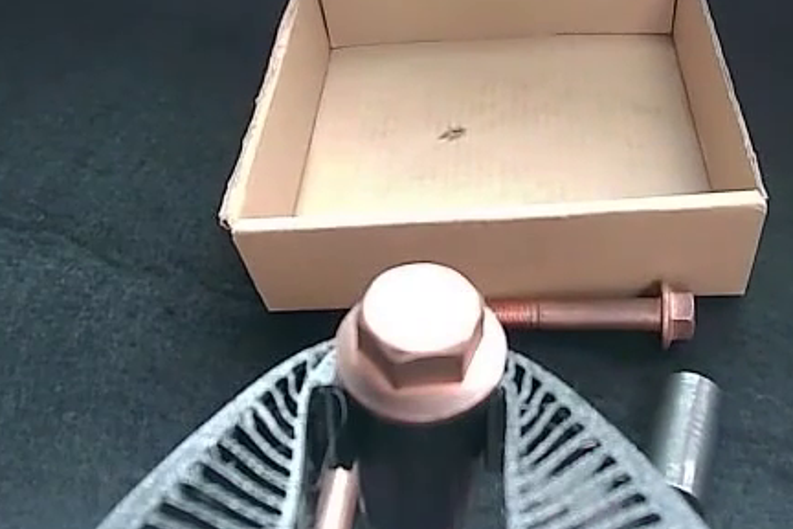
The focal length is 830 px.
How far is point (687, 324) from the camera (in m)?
0.24
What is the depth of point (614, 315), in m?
0.25
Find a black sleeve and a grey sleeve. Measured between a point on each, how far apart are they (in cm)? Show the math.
Black sleeve: at (406, 487), depth: about 12.3 cm
Grey sleeve: at (689, 428), depth: about 22.9 cm
Gap in the image plane: about 7.5 cm
Depth gap = 22.9 - 12.3 = 10.6 cm
Distance = sqrt(gap in the image plane^2 + depth gap^2) = sqrt(7.5^2 + 10.6^2) = 13.0 cm
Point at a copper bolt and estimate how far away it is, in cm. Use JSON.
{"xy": [419, 329], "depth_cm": 11.0}
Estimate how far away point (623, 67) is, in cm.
34.0
